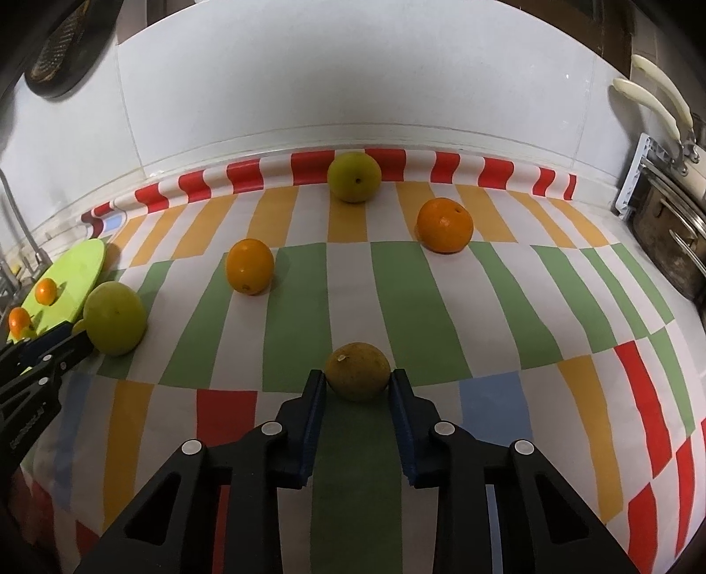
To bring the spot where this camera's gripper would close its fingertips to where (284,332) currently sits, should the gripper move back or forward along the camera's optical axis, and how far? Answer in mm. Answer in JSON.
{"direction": "forward", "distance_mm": 21}

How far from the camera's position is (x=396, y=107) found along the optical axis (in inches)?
9.05

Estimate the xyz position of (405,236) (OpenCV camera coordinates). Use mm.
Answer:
(39, -53, 208)

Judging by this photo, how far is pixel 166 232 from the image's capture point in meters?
0.23

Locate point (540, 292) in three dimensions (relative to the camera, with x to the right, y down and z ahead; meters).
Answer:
(0.137, -0.009, 0.170)

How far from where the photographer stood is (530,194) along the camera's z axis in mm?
279

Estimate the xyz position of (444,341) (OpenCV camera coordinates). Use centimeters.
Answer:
(4.9, 2.1, 14.6)

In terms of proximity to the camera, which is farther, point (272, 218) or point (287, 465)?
point (272, 218)

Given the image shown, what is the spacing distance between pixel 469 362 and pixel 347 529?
0.340 ft

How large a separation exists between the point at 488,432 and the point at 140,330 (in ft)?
0.70

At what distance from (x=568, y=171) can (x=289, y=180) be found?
37.0 centimetres

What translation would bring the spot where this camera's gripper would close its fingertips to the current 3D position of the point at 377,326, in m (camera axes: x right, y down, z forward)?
(0.011, -0.024, 0.024)

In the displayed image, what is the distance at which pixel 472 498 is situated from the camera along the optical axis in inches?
1.84

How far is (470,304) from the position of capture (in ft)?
0.53

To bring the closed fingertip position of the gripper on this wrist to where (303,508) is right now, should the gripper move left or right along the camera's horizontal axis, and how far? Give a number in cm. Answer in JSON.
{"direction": "left", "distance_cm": 2.3}

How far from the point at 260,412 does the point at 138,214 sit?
33.1 centimetres

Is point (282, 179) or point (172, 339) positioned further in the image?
point (282, 179)

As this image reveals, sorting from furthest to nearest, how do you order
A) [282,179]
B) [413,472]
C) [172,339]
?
[282,179], [172,339], [413,472]

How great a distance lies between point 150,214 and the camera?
0.26 m

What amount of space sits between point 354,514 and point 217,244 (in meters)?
0.22

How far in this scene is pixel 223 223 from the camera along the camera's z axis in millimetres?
229

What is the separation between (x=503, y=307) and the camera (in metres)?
0.16

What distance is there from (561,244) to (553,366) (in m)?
0.15

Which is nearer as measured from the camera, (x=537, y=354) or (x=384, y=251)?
(x=537, y=354)

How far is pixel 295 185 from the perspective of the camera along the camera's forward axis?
27.1cm

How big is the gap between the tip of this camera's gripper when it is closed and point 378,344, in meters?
0.03

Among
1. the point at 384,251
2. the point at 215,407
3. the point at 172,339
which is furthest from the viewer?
the point at 384,251
